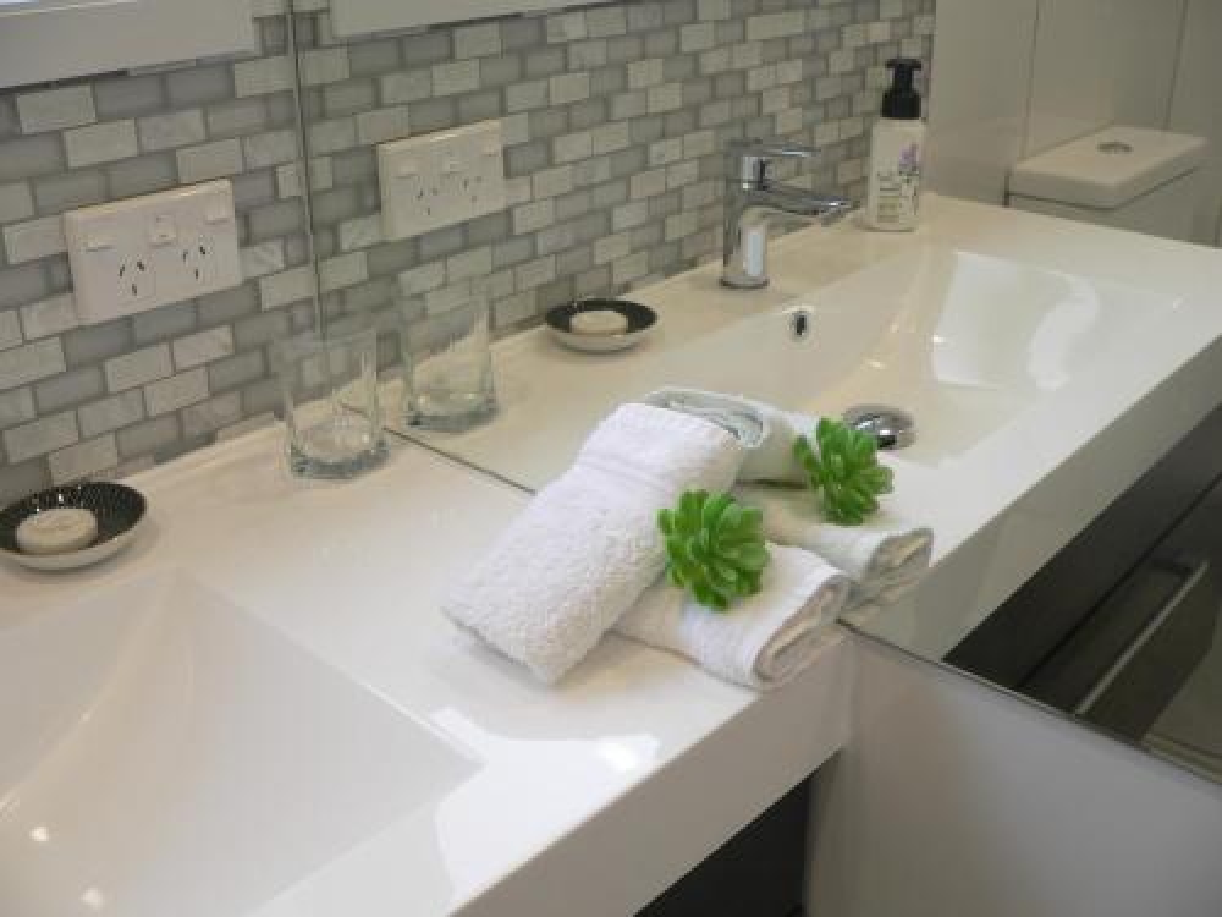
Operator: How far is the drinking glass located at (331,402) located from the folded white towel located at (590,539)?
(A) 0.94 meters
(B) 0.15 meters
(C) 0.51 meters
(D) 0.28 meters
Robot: D
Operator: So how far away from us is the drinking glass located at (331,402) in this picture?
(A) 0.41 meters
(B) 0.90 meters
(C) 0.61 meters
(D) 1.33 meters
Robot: D
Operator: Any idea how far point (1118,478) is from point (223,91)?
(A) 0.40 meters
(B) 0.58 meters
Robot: B
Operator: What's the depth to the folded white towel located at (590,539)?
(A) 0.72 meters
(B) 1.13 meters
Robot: B
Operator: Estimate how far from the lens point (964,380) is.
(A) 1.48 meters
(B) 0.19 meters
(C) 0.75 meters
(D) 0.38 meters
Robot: A
